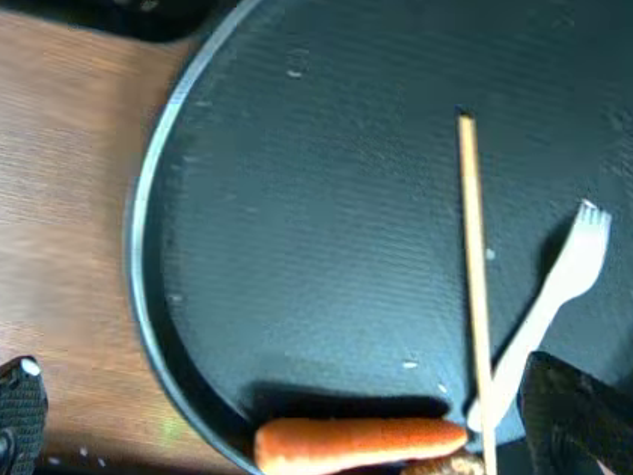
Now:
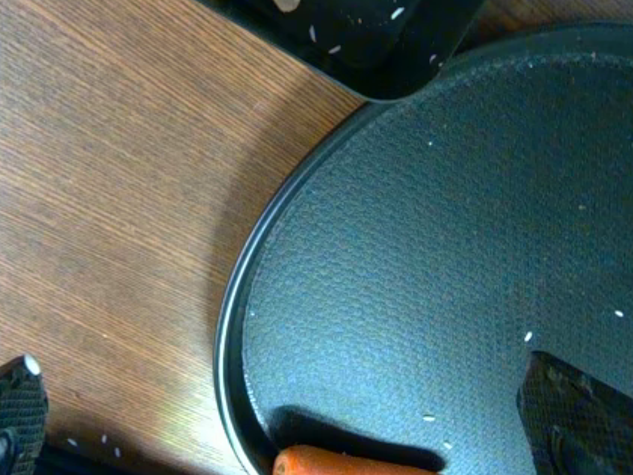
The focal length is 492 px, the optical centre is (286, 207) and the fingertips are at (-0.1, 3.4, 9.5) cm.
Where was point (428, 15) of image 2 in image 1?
out of view
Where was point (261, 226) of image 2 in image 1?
[141, 206]
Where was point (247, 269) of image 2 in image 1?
[147, 253]
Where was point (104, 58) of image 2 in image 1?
out of view
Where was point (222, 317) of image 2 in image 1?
[135, 310]
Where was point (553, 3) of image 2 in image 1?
out of view
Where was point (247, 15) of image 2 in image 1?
[40, 1]
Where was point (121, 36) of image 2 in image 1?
out of view
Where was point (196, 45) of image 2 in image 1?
[11, 45]
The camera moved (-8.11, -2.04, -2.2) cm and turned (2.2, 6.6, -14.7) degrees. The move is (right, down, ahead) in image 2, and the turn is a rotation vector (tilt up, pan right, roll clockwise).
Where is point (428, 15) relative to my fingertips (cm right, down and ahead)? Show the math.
Same point in image 1: out of view, so can't triangulate
Depth by eye ≈ 21.2 cm
Right of the camera = (x - centre x) × depth / focal length = (428 - 286) × 21.2 / 492 = 6.1 cm
Down from the camera = (y - centre y) × depth / focal length = (15 - 207) × 21.2 / 492 = -8.3 cm
Offset = (right, down, depth) - fingertips = (6.1, -8.3, 21.2) - (-0.1, 3.4, 9.5) = (6.2, -11.7, 11.7) cm
Between the fingers? no
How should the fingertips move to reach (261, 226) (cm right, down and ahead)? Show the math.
Same point in image 1: (141, 206)
Lens distortion: small
Without the rotation = (141, 206) rotated by (-2.2, -6.6, 14.7) degrees = (81, 179)
Disparity in x = 81 - 261 = -180 px
Pixels from centre = 81 - 286 = -205 px
Depth = (focal length × move right - pixels from centre × move ahead) / disparity = (492 × (-8.11) - (-205) × (-2.2)) / (-180) = (-3990.12 - 451) / (-180) = -4441.12 / (-180) = 24.7 cm
Right of the camera = (x - centre x) × depth / focal length = (261 - 286) × 24.7 / 492 = -1.3 cm
Down from the camera = (y - centre y) × depth / focal length = (226 - 207) × 24.7 / 492 = 1.0 cm
Offset = (right, down, depth) - fingertips = (-1.3, 1.0, 24.7) - (-0.1, 3.4, 9.5) = (-1.2, -2.4, 15.2) cm
Between the fingers? no
